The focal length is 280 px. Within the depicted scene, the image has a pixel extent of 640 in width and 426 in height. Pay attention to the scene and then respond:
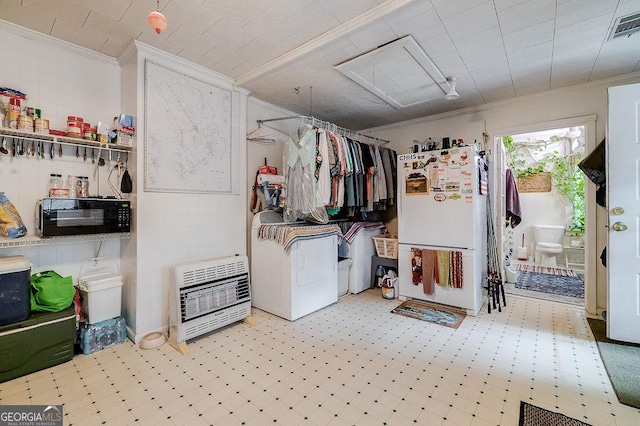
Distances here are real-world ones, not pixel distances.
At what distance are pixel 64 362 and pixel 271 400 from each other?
64.4 inches

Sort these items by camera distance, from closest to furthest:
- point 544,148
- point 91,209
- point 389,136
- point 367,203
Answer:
point 91,209 → point 367,203 → point 389,136 → point 544,148

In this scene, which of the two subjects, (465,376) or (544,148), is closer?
(465,376)

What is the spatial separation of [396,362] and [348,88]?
2731 millimetres

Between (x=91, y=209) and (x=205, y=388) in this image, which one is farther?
(x=91, y=209)

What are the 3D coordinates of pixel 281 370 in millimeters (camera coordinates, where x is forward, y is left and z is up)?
(1986, 274, -1120)

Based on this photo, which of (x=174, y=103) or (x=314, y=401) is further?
(x=174, y=103)

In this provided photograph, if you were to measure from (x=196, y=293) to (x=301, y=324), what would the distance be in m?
1.03

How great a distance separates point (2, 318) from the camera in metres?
1.82

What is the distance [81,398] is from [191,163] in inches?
75.1

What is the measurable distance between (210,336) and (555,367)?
2.73 metres

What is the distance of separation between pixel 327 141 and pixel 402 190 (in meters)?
1.16

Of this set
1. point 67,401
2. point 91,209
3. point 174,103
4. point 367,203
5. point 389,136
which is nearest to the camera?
point 67,401

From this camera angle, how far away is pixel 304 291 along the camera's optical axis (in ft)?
9.59

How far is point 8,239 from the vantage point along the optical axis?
188cm

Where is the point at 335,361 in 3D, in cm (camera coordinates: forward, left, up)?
(210, -12, -112)

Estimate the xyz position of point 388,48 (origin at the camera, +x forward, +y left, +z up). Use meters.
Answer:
(2.27, -0.56, 1.34)

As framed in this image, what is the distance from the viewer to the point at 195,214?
276cm

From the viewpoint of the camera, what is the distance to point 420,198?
328 cm

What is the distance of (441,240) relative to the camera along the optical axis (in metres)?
3.14

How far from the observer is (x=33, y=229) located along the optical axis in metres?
2.19

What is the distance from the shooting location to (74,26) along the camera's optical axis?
2.08 m

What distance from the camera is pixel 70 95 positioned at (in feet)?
7.64
